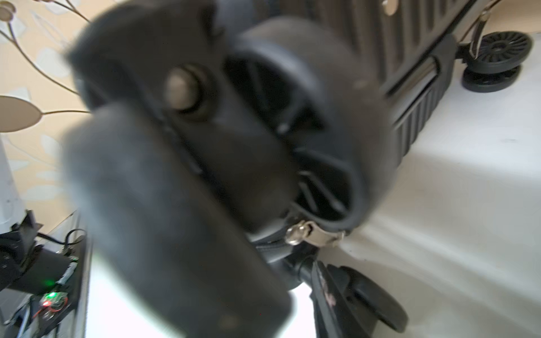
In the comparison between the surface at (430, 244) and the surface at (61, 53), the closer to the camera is the surface at (430, 244).
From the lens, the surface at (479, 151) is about 0.198 meters away.
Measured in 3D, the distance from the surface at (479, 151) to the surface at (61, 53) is 0.892 meters.
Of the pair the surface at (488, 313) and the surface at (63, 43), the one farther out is the surface at (63, 43).
